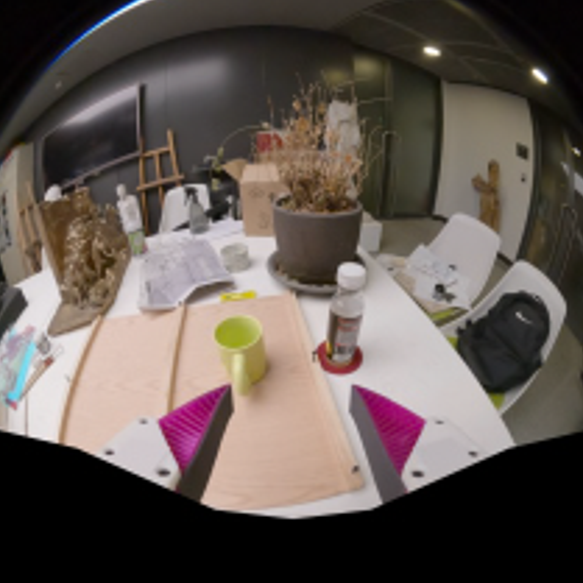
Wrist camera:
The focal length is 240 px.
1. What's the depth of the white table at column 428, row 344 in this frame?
roughly 1.5 feet
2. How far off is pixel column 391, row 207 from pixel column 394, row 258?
roughly 7.7 feet
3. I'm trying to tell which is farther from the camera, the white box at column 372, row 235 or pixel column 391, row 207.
pixel column 391, row 207
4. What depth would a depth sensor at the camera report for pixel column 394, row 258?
roughly 4.3 feet
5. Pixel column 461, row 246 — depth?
roughly 3.6 feet
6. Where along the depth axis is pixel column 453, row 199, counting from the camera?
roughly 9.9 feet
